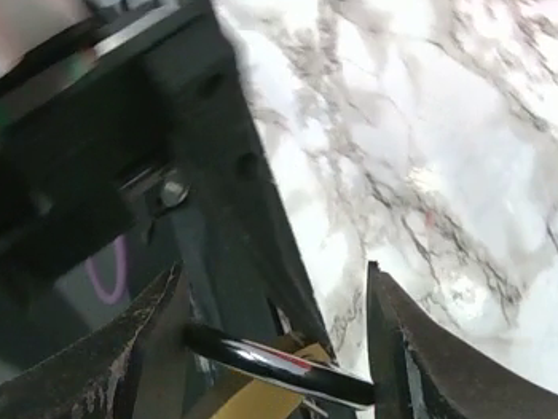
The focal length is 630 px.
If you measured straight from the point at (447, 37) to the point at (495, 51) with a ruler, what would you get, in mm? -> The distance is about 35 mm.
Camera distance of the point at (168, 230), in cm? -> It's about 50.2 cm away.
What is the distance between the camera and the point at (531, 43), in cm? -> Its depth is about 35.1 cm.
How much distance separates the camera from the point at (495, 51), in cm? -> That's 36.4 cm.
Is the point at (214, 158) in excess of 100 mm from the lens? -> Yep.
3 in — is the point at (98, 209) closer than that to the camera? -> Nope.
